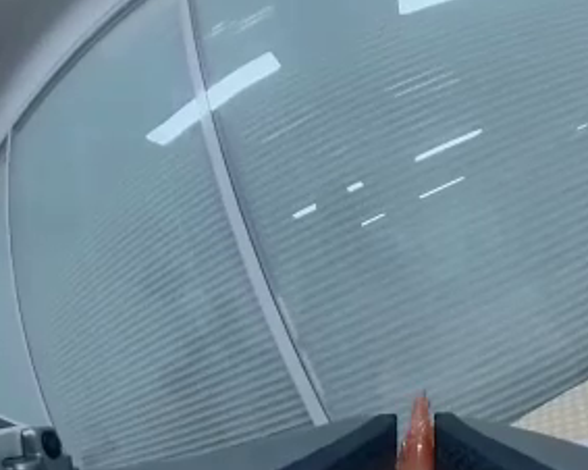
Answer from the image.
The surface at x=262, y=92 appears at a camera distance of 0.778m.
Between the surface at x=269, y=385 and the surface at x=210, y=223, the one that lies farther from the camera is the surface at x=210, y=223.
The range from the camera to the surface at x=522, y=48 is 0.533m.
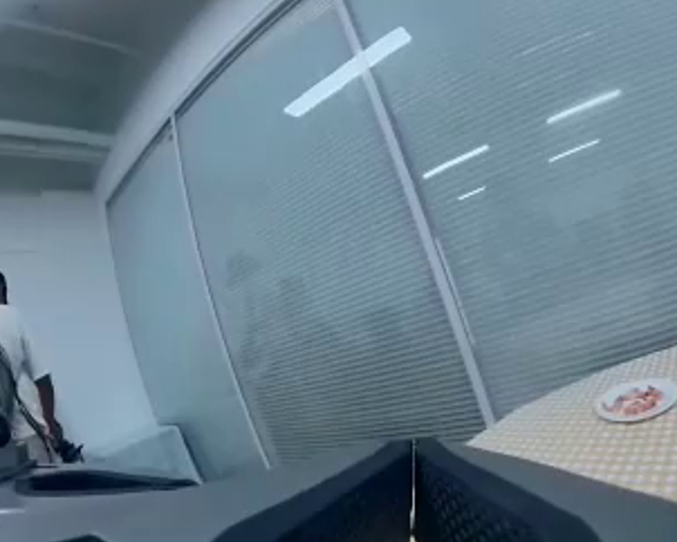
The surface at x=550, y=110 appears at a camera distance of 0.736m.
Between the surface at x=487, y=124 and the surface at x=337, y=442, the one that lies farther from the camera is the surface at x=337, y=442.
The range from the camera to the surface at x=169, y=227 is 1.792m.
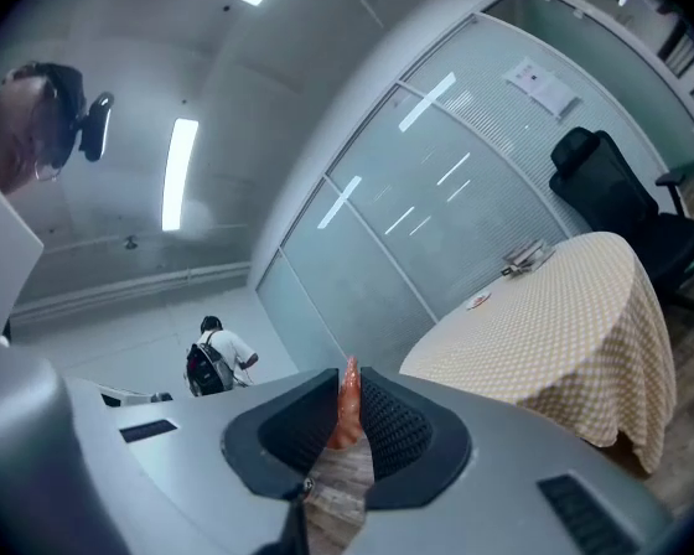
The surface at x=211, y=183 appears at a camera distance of 2.088m.
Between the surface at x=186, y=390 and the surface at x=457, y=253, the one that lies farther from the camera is the surface at x=186, y=390.
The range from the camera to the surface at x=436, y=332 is 0.942m.
